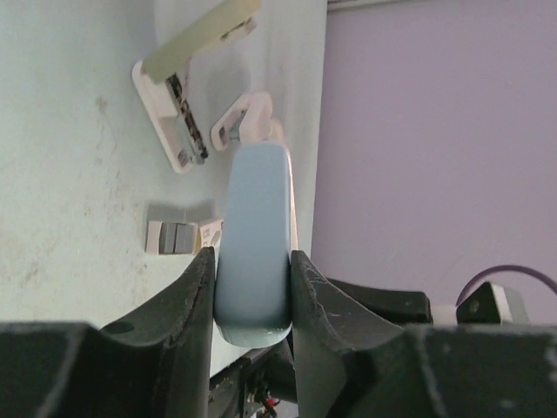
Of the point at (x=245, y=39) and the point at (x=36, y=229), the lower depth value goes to the point at (x=36, y=229).
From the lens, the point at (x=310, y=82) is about 0.747 m away.
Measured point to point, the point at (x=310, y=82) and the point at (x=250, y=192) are 0.647 m apart.
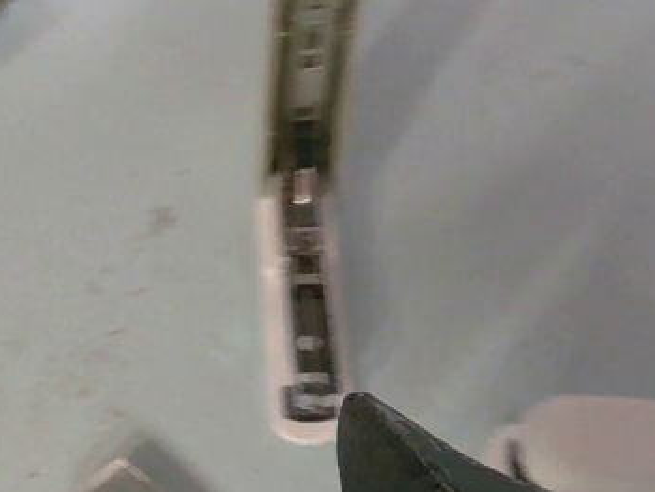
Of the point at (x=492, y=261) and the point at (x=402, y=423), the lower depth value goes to the point at (x=402, y=423).
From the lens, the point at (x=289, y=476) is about 0.288 m away.
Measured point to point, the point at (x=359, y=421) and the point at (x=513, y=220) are 0.232 m apart.
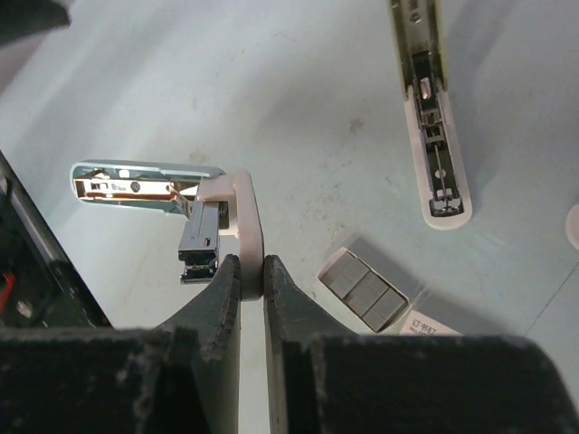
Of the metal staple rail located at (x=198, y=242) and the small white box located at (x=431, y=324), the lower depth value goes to the metal staple rail.
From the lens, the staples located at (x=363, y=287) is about 0.259 m away.
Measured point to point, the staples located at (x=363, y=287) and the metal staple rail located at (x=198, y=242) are 0.145 m apart.
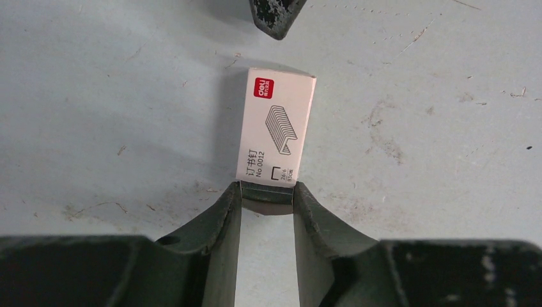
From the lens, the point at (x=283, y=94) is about 0.122 m away.
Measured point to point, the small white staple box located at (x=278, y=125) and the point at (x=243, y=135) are 0.018 m apart.
